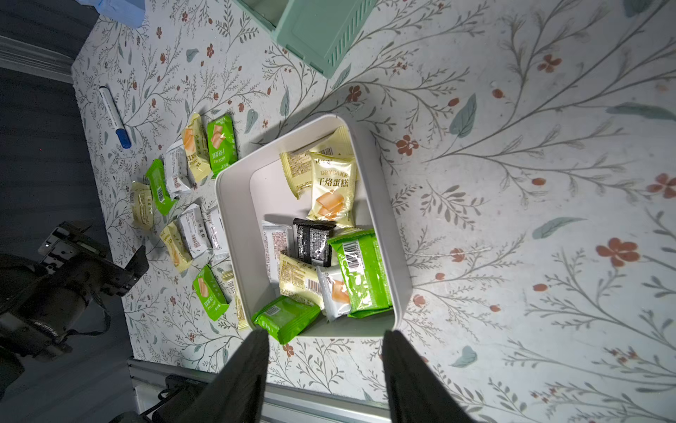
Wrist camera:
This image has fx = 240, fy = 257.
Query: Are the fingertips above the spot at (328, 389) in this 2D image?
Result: Yep.
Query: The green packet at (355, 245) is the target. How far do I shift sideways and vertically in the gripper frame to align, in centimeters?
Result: It's 2.3cm to the right and 3.4cm down.
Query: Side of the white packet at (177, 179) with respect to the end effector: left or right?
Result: left
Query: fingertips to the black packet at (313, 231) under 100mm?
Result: nope
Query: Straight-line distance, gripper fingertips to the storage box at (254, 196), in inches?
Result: approx 10.5in
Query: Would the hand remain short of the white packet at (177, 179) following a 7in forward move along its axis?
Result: yep
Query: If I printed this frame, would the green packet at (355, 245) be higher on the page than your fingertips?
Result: Yep.
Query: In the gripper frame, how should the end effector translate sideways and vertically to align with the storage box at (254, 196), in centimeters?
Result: The in-plane displacement from the gripper axis to the storage box at (254, 196) amounts to 10.4cm to the left and 4.8cm down.
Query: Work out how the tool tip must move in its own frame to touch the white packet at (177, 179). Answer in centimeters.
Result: Move the gripper 25.0cm to the left, 4.9cm down and 30.3cm forward.
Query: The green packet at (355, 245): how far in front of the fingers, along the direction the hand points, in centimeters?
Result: 11.1cm in the pointing direction.
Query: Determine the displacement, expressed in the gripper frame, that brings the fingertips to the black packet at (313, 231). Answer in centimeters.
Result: In the end effector's frame, the offset from the fingertips to the black packet at (313, 231) is 1.7cm to the left, 5.2cm down and 16.2cm forward.
